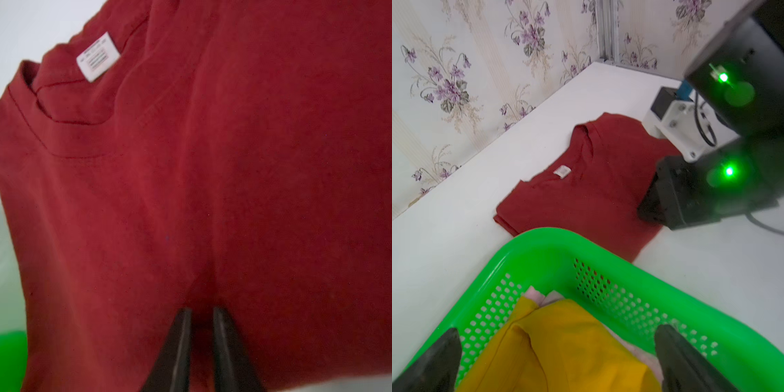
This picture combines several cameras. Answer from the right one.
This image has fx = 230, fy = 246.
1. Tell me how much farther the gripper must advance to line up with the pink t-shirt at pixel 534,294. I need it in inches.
5.1
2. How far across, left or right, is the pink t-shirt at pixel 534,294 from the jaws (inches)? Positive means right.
-1.2
